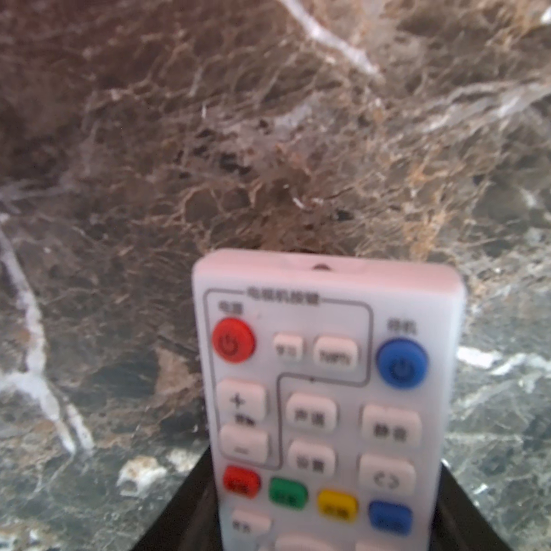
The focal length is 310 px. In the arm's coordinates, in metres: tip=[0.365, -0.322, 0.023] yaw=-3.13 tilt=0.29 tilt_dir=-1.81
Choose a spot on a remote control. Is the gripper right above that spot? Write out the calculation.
Remote control: at (328, 337)
Where the gripper would land: (314, 444)
Offset right in the image: about 0.001 m
Offset up in the image: about 0.044 m
Image right, in the arm's axes = (cos(yaw), sin(yaw)) = (cos(-3.13), sin(-3.13)) = (-1.000, -0.012)
Image up, in the arm's axes = (-sin(yaw), cos(yaw)) = (0.012, -1.000)
Move = offset right * image right + offset up * image up = 0.001 * (-1.000, -0.012) + 0.044 * (0.012, -1.000) = (0.000, -0.044) m
Target = tip + move = (0.365, -0.322) + (0.000, -0.044) = (0.365, -0.366) m
Distance to move = sqrt(0.000^2 + (-0.044)^2) = 0.044 m
Lined up (within 0.02 m)? 0.044 >= 0.02, so no
